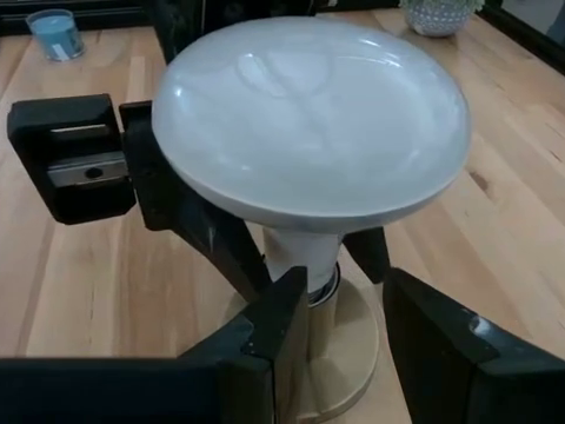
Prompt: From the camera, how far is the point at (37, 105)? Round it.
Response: The camera sees the point at (37, 105) at a depth of 0.14 m.

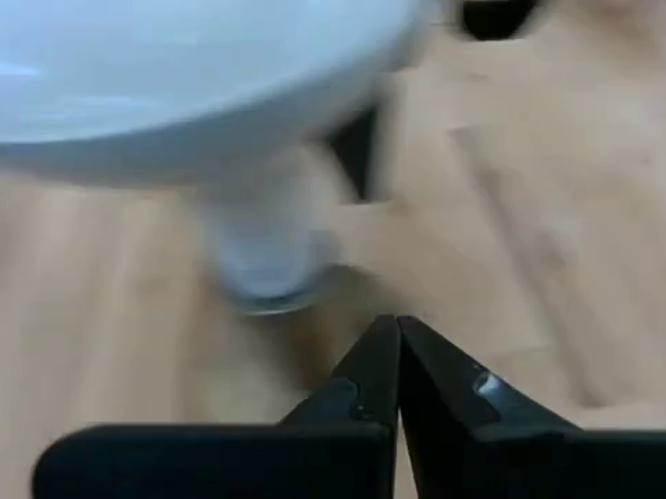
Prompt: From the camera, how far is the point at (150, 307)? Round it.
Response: The camera sees the point at (150, 307) at a depth of 0.24 m.

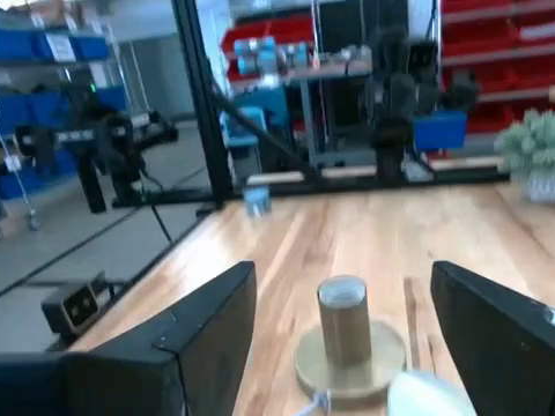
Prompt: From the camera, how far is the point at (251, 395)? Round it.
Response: The camera sees the point at (251, 395) at a depth of 0.31 m.

